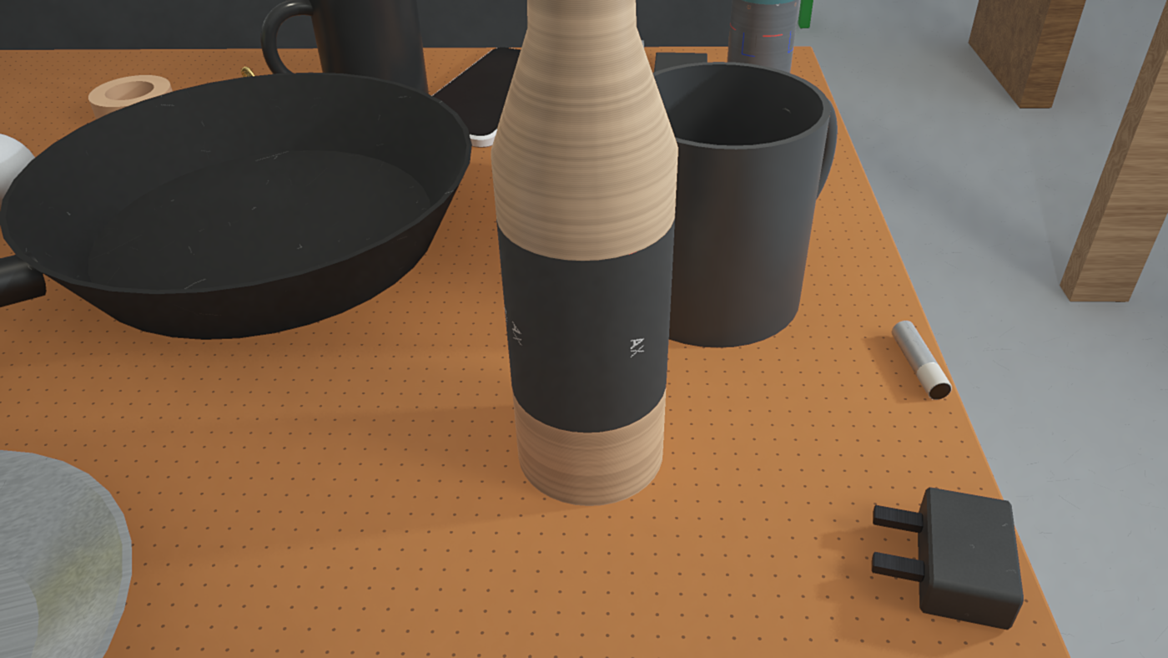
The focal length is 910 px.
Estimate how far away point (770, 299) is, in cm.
41.7
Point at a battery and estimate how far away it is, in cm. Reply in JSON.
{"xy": [921, 361], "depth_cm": 40.3}
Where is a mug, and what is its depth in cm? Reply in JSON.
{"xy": [356, 38], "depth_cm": 59.2}
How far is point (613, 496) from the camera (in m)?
0.352
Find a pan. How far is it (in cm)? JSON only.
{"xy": [237, 203], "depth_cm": 53.3}
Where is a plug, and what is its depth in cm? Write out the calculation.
Position in the image: (959, 557)
Edges: (937, 616), (959, 492)
Apparent span = sqrt((959 - 937)^2 + (616 - 492)^2) = 126 px
True span: about 4.6 cm
Distance = focal length * true span / apparent span = 910 * 4.6 / 126 = 33.2 cm
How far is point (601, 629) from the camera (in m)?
0.311
